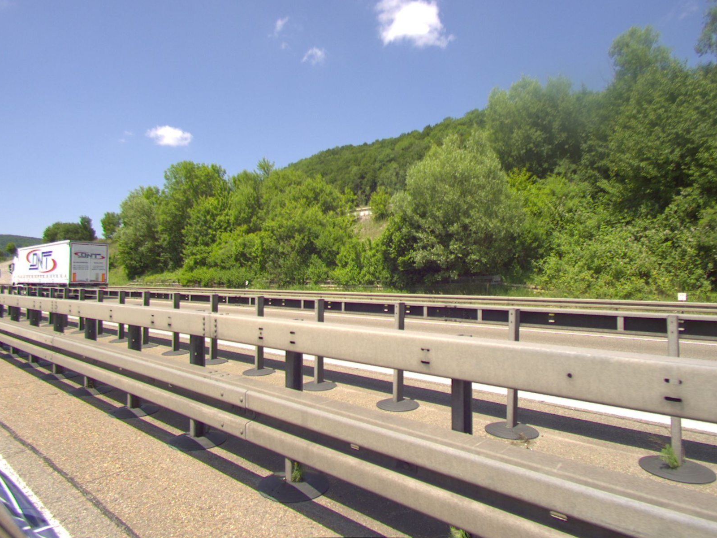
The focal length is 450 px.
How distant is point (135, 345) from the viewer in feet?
32.5

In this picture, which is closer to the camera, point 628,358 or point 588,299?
point 628,358

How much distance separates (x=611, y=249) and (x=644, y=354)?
14.6 metres

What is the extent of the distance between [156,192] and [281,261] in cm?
3039

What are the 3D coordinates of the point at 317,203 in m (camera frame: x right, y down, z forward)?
(-3.63, -5.65, 39.69)

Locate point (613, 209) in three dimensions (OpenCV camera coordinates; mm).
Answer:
(13858, -3126, 24188)

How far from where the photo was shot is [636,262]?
2064 cm

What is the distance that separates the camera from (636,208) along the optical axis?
23.4 m

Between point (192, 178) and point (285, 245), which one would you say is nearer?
point (285, 245)

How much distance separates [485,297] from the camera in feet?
79.3

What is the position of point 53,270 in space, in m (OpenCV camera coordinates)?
(-22.86, 0.11, 33.63)

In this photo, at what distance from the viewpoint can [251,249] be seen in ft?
125

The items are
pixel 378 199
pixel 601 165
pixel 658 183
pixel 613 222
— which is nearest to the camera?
pixel 658 183

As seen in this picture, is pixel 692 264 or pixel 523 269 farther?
pixel 523 269

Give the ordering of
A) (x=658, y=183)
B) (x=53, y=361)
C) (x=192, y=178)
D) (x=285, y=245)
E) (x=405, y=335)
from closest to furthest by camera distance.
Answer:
(x=53, y=361), (x=405, y=335), (x=658, y=183), (x=285, y=245), (x=192, y=178)

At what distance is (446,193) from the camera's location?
23441 millimetres

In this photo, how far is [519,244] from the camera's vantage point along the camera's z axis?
24676 mm

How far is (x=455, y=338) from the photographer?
11631 millimetres

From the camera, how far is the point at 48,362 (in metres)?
7.92

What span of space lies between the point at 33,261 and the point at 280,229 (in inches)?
817

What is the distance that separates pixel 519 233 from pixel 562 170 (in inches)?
305

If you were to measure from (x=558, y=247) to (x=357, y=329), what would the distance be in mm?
16526

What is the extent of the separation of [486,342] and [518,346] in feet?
2.44
